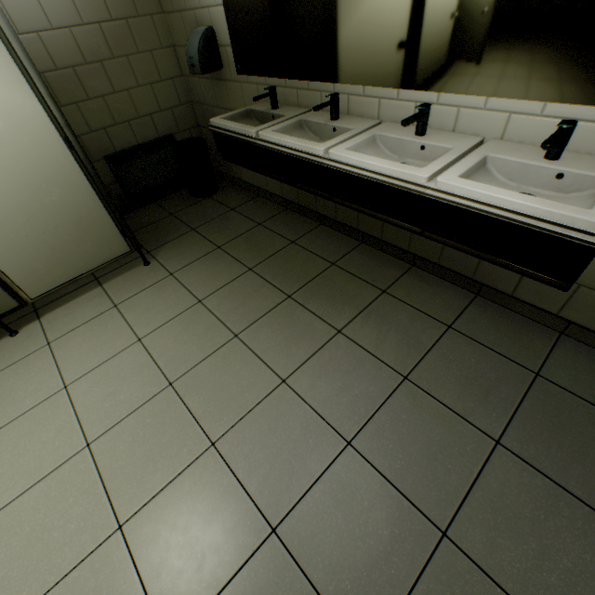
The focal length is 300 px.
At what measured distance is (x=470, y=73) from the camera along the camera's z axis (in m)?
1.46

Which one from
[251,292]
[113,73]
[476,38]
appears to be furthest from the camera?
[113,73]

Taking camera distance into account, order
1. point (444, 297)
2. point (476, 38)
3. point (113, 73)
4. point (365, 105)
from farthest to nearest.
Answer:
point (113, 73), point (444, 297), point (365, 105), point (476, 38)

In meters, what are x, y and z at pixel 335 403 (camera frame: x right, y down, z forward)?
(0.21, 0.59, 1.65)

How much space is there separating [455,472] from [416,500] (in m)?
0.23

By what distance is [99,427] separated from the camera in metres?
1.70

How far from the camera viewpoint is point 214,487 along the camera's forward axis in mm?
1426

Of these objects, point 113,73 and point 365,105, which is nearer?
point 365,105

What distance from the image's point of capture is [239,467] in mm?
1477

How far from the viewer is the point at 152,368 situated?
1.94 meters

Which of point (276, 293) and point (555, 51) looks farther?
point (276, 293)

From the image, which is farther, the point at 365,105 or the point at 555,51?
the point at 365,105

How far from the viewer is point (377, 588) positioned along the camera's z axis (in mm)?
1130

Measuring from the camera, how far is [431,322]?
1.97 meters

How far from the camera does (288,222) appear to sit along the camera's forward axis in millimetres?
3012

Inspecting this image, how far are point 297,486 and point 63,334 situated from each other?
205 centimetres

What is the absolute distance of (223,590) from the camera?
117cm

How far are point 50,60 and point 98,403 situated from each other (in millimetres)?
2913

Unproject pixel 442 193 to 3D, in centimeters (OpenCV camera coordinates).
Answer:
(63, -45, 129)

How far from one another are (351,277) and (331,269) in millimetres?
194

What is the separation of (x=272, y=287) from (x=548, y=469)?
1877 millimetres

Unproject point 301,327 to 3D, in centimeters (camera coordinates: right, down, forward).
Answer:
(3, 21, 205)

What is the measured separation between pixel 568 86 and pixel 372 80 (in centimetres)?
99
